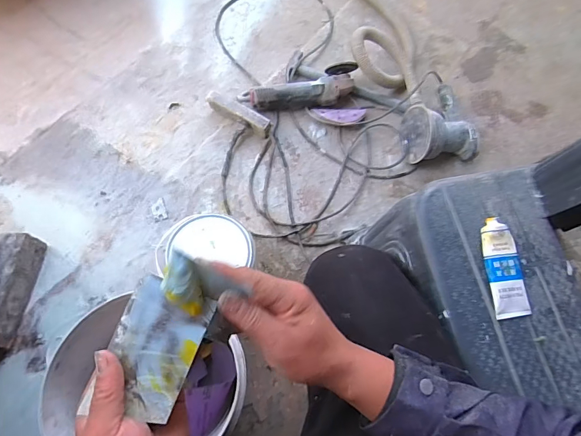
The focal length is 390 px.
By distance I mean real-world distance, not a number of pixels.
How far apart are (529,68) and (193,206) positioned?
1068mm

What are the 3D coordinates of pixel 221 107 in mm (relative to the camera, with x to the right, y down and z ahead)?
(-170, -273, 973)

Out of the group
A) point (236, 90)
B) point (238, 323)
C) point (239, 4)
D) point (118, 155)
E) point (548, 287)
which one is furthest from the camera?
point (239, 4)

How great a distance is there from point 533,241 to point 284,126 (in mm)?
640

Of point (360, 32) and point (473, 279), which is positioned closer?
point (473, 279)

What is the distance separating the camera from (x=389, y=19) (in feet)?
3.91

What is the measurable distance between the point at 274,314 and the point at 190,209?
60.2 cm

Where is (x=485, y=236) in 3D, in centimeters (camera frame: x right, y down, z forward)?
(28.2, 2.6, 55.3)

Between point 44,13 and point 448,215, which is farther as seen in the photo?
point 44,13

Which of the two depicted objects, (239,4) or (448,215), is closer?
(448,215)

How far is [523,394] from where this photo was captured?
1.623 feet

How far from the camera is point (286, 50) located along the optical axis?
3.641 ft

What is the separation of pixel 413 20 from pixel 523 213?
861mm

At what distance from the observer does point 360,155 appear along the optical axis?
99.9 centimetres

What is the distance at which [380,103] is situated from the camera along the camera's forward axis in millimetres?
1041

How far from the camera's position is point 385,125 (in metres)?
1.02

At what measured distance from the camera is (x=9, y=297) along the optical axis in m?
0.76

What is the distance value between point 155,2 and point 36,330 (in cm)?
98.0

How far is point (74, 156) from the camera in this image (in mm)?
949

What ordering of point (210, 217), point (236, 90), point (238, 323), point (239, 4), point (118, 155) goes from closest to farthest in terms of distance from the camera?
point (238, 323) → point (210, 217) → point (118, 155) → point (236, 90) → point (239, 4)

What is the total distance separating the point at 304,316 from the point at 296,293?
0.072 ft

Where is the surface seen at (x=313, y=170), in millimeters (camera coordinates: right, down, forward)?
(58, -117, 972)

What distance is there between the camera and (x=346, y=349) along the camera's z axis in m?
0.37
